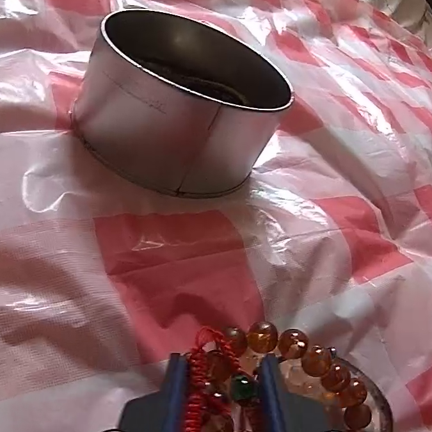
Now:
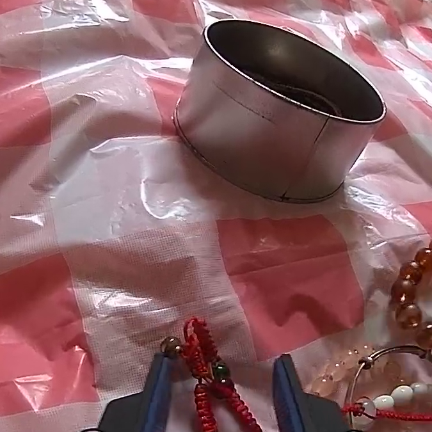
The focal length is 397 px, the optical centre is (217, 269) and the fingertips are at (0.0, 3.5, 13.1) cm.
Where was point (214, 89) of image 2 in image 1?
[106, 80]
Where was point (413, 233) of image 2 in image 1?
[321, 230]
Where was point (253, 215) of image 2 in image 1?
[140, 210]
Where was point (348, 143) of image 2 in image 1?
[248, 133]
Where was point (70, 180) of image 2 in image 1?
out of view
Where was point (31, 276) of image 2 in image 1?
out of view
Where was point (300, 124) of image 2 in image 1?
[192, 113]
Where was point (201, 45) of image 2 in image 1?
[98, 34]
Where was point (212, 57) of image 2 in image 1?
[105, 47]
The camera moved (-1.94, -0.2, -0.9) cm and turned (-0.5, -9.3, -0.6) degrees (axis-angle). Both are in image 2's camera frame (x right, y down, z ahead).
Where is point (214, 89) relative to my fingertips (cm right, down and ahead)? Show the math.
In image 1: (106, 80)
Lens distortion: too large to triangulate
Estimated depth ≈ 15.3 cm
Right of the camera ≈ -0.1 cm
Down from the camera ≈ -7.4 cm
From the fingertips = (right, down, depth) - fingertips = (-0.1, -7.4, 15.3) - (0.0, 3.5, 13.1) = (-0.1, -10.9, 2.2) cm
Would closing now pinch that exact spot? no
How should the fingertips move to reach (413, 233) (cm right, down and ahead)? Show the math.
In image 1: (321, 230)
Lens distortion: too large to triangulate
Estimated depth ≈ 18.2 cm
Right of the camera ≈ 9.8 cm
Down from the camera ≈ -1.8 cm
From the fingertips = (right, down, depth) - fingertips = (9.8, -1.8, 18.2) - (0.0, 3.5, 13.1) = (9.8, -5.3, 5.1) cm
Would closing now pinch that exact spot? no
